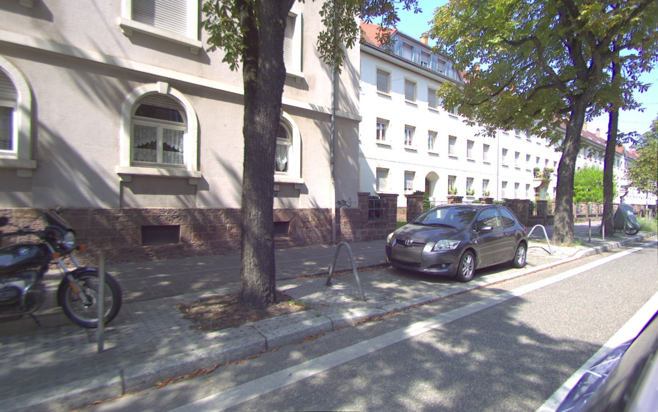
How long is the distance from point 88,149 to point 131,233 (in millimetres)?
1808

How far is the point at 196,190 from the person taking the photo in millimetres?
8174

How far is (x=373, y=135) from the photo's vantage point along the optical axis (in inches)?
811

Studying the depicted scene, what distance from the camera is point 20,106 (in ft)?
20.3

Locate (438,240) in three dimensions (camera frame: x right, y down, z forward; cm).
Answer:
(217, 71, 648)

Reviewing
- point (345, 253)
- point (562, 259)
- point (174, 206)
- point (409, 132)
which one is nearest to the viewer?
point (174, 206)

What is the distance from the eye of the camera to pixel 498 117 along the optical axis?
531 inches

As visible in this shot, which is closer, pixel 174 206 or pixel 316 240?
pixel 174 206

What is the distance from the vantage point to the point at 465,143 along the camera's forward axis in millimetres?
27199

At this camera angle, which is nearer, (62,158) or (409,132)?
(62,158)

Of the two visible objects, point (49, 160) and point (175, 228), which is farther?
point (175, 228)

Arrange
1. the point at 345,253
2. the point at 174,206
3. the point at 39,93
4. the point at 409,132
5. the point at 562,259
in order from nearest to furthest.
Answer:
the point at 39,93, the point at 174,206, the point at 345,253, the point at 562,259, the point at 409,132

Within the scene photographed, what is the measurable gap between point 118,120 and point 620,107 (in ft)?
52.6

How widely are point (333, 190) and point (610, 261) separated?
7737 mm

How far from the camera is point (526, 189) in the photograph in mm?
34635

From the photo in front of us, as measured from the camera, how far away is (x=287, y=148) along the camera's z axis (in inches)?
394

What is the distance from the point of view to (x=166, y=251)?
7.68 metres

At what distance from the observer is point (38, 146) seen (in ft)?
20.7

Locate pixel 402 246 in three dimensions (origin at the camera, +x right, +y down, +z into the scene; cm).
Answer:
(158, 86, 689)

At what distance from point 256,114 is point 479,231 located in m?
5.06

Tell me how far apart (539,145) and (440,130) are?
730 inches

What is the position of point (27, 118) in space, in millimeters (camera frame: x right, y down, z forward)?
(-5409, -1463, 6197)

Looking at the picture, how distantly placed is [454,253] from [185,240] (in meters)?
5.92
